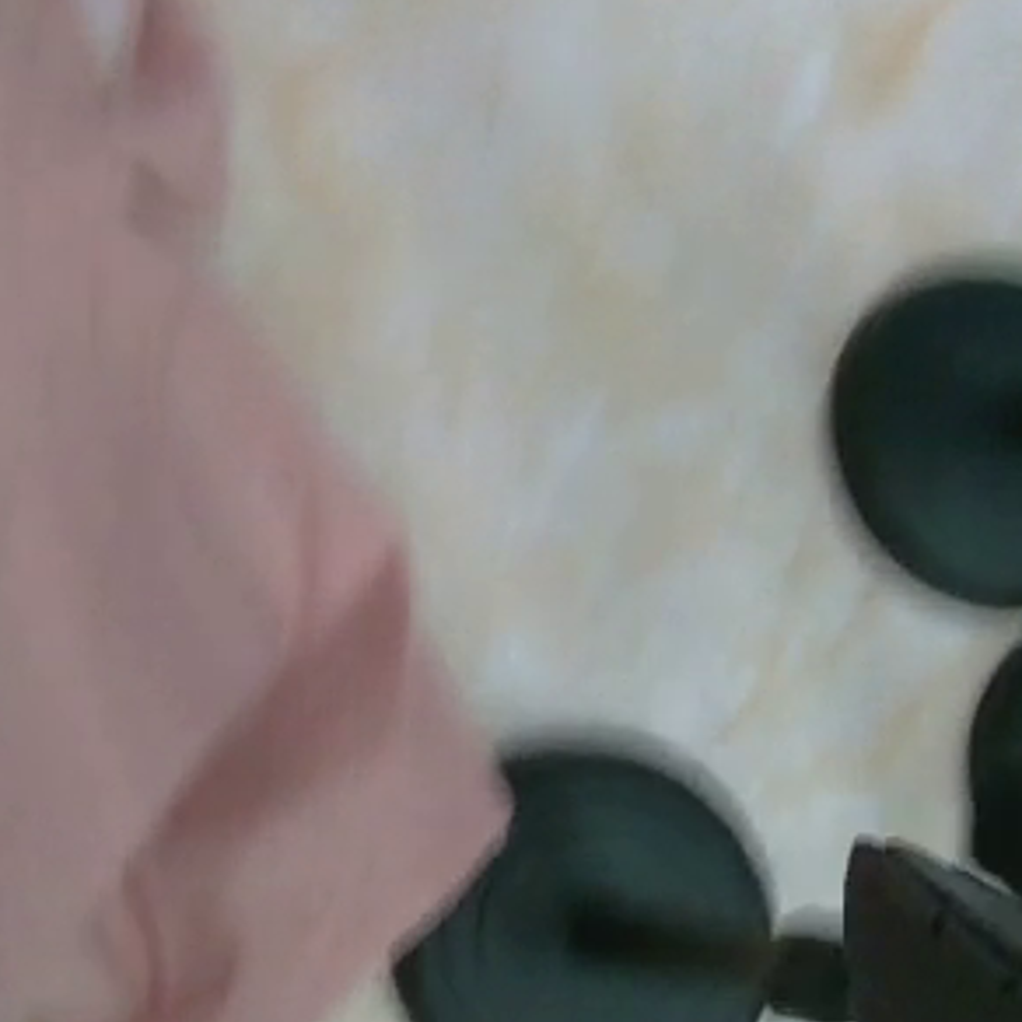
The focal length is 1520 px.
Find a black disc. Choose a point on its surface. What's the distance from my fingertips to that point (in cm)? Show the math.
Where the fingertips would meet: pixel (406, 886), depth ≈ 14.9 cm
Black disc: pixel (1006, 512), depth ≈ 45.5 cm
Forward = object depth − fingertip depth = 45.5 − 14.9 = 30.6 cm
Right of the fingertips ≈ 18.1 cm
Down from the fingertips ≈ -7.3 cm
Distance = √(forward² + right² + down²) = √(30.6² + 18.1² + (-7.3)²) = 36.3 cm
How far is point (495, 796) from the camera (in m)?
0.402
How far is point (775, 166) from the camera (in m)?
0.468
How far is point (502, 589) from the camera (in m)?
0.435
